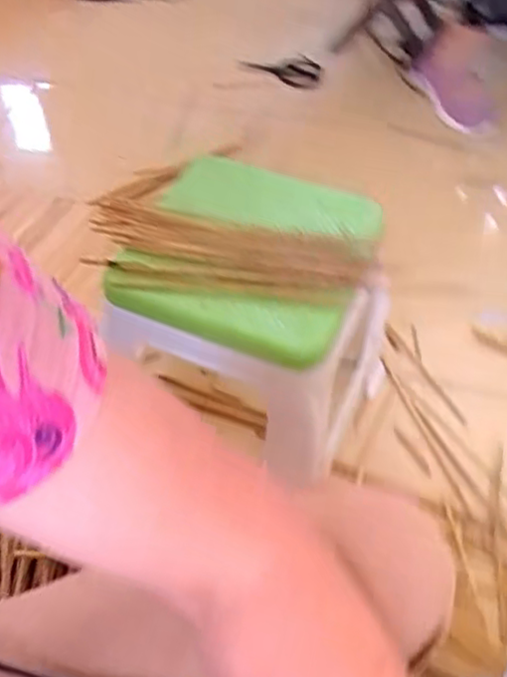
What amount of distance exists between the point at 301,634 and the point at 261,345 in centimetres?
36.0

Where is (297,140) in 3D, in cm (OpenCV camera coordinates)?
(9.9, -44.2, 150.8)

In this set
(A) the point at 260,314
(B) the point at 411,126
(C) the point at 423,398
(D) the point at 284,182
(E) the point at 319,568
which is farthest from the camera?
(B) the point at 411,126

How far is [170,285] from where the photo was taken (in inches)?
26.58

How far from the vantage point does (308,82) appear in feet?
5.16

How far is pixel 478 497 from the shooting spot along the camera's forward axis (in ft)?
2.92

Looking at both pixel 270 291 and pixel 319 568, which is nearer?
pixel 319 568

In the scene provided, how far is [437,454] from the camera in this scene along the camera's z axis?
932 millimetres

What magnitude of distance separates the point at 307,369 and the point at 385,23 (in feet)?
4.11

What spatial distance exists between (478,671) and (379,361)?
436mm

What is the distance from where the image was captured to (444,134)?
145.5cm

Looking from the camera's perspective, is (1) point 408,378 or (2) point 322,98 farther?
(2) point 322,98

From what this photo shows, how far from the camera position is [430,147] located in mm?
1452

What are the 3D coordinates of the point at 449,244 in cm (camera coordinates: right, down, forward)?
(46.0, -22.1, 159.3)

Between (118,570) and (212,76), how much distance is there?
1.48 metres

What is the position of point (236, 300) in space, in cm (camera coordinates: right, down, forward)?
(-1.7, -3.8, 66.6)

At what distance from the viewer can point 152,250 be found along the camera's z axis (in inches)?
27.50

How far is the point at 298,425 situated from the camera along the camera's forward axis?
67.4 centimetres

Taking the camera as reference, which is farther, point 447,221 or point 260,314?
point 447,221

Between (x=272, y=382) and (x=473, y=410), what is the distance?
18.42 inches

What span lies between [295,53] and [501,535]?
1208mm

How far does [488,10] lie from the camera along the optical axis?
52.82 inches

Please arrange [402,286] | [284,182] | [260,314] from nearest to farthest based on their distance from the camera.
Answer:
[260,314]
[284,182]
[402,286]
